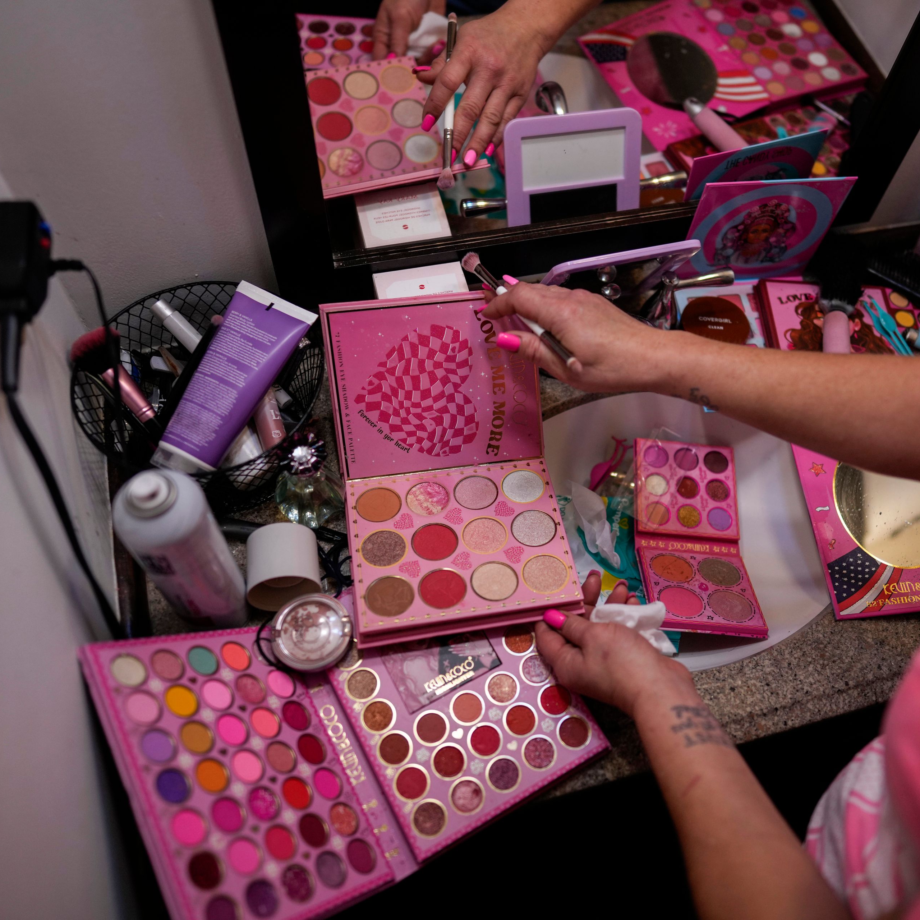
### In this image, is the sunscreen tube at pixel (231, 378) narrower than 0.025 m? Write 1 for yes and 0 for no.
0

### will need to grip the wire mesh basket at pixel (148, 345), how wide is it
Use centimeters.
About 17 cm.

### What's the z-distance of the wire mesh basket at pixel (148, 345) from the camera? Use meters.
About 0.73 m.

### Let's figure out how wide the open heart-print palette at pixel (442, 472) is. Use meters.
About 0.15 m.

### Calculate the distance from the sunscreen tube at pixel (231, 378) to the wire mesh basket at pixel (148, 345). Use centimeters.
About 12 cm.

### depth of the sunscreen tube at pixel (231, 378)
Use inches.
About 26 in.

